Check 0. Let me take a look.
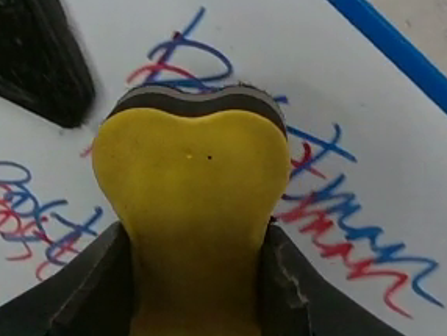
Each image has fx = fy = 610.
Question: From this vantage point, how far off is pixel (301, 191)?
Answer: 16.7 centimeters

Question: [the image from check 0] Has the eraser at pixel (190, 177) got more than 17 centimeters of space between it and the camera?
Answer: No

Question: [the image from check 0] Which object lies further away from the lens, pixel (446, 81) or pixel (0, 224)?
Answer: Pixel (0, 224)

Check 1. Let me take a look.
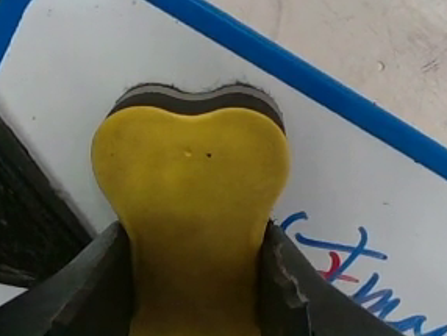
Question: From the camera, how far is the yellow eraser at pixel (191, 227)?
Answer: 12.8 centimeters

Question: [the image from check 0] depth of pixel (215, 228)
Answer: 12.8 centimeters

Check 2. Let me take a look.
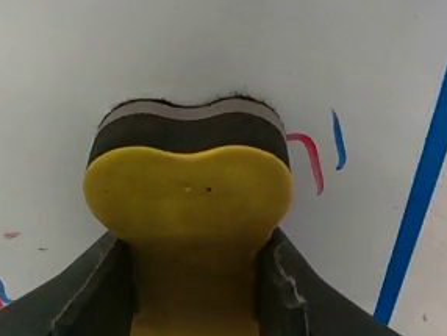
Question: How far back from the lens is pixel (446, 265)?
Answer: 18.8 centimeters

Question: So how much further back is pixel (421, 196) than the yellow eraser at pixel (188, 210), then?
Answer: 6.1 centimeters

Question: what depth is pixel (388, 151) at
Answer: 17.8 centimeters

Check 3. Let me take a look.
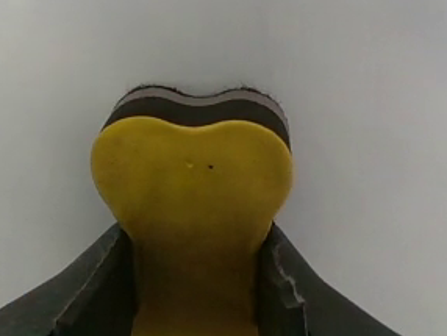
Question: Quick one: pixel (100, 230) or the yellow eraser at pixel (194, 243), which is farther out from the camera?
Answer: Pixel (100, 230)

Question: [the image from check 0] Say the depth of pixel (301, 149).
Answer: 16.2 centimeters

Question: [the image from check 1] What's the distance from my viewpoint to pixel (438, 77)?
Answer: 25.1 centimeters

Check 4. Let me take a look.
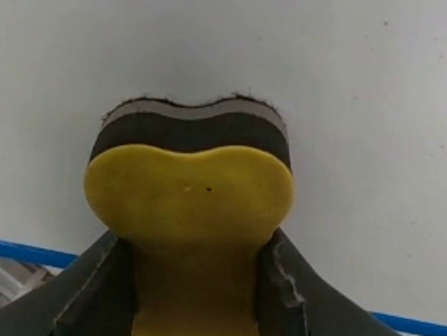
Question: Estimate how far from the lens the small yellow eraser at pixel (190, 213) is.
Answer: 12.0 centimeters

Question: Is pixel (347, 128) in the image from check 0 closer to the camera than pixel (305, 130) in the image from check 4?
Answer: Yes

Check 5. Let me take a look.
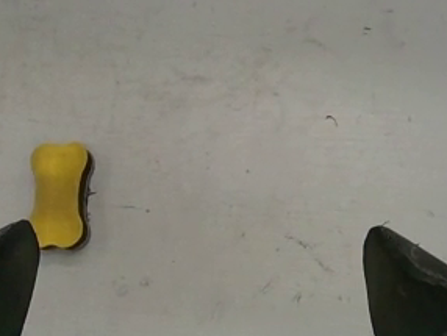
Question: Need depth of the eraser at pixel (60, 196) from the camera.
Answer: 40.6 centimeters

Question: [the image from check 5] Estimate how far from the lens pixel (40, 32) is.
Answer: 46.4 centimeters

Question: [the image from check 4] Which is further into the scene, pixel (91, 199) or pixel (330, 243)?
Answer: Pixel (330, 243)

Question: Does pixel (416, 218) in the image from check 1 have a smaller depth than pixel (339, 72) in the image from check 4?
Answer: Yes

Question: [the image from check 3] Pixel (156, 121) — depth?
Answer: 11.6 centimeters

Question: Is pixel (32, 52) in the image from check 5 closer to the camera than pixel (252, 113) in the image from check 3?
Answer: No

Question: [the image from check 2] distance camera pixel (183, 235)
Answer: 12.6 centimeters

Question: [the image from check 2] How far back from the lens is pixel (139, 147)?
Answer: 11.9 centimeters

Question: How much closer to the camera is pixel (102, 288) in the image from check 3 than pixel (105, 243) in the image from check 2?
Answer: 2.4 centimeters

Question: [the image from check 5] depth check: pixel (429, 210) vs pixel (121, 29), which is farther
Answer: Pixel (121, 29)

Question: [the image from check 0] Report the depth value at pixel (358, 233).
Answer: 16.9 centimeters

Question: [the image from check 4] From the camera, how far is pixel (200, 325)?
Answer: 13.9 centimeters

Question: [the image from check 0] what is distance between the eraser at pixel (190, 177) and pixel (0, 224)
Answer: 9.7 centimeters

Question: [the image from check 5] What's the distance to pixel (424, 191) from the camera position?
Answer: 40.2 centimeters

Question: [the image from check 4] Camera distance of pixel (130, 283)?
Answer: 13.6 centimeters

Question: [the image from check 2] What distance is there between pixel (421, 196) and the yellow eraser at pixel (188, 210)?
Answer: 9.0 centimeters

